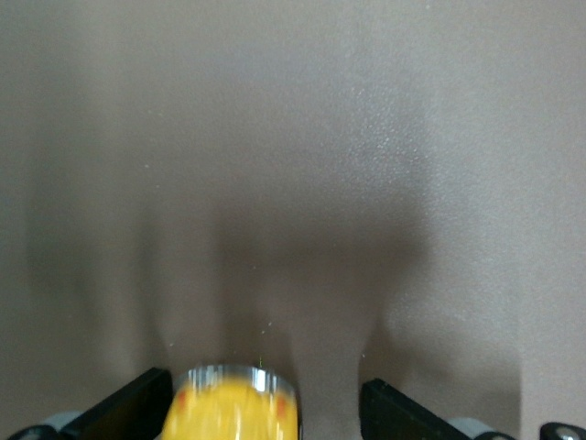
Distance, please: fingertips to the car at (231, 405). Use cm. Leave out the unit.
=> 5.8
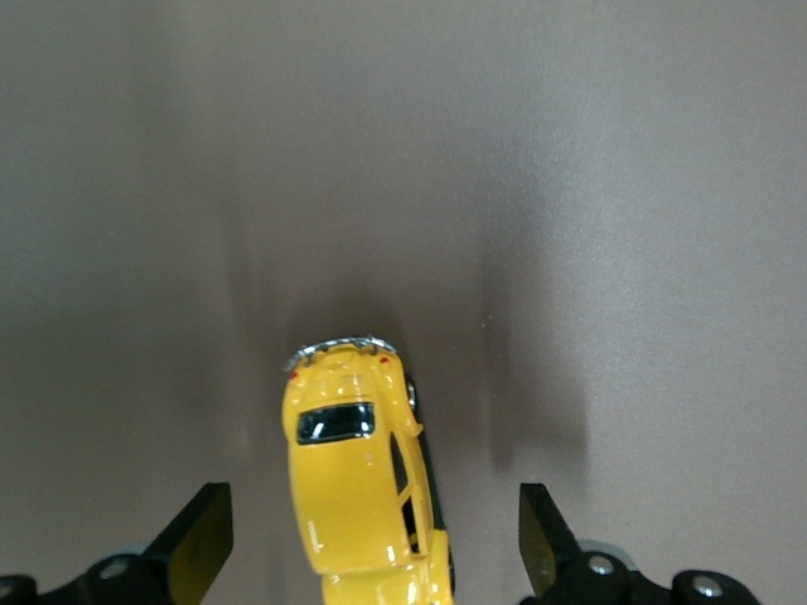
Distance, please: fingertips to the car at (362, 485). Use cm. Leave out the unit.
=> 3.1
